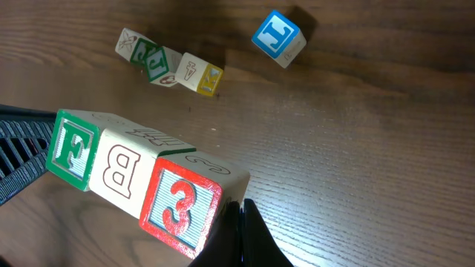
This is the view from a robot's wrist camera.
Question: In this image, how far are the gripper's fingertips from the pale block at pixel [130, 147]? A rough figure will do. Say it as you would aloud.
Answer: Five centimetres

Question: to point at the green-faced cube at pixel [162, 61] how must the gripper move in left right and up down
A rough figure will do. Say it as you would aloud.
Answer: Left eight centimetres; up four centimetres

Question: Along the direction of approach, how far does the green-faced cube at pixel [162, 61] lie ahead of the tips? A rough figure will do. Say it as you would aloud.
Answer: Eighteen centimetres

